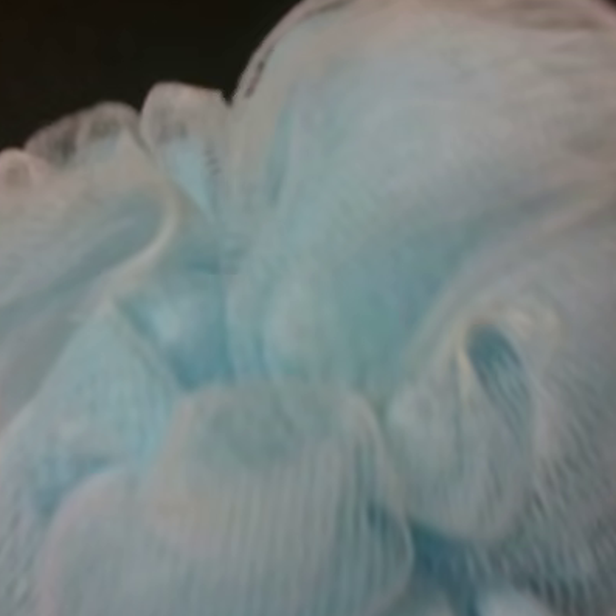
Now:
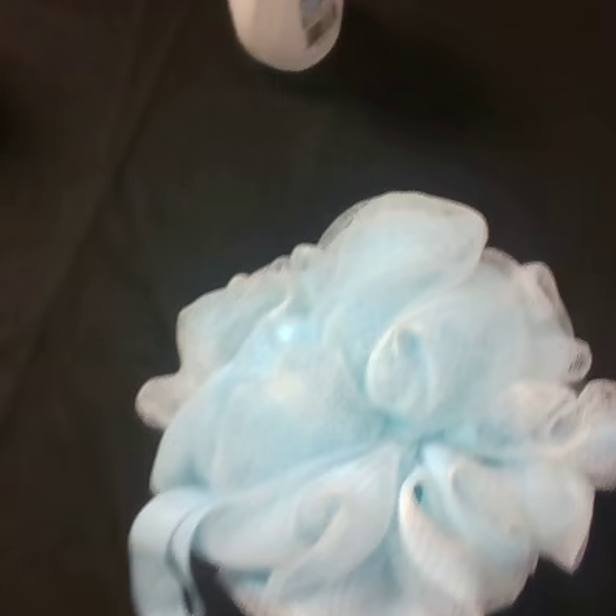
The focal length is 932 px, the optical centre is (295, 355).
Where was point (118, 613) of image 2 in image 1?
out of view
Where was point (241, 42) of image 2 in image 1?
out of view
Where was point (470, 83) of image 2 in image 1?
out of view
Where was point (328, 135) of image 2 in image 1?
out of view
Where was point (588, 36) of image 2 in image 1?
out of view
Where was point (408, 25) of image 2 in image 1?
out of view
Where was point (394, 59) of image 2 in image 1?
out of view
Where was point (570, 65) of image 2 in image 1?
out of view
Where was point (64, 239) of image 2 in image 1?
out of view
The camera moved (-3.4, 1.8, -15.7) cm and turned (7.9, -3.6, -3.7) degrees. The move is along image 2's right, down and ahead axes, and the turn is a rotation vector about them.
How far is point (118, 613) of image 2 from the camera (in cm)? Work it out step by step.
In image 1: out of view, so can't triangulate
Depth by eye ≈ 35.5 cm
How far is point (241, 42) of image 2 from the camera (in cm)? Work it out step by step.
In image 1: out of view, so can't triangulate
Depth by eye ≈ 39.2 cm
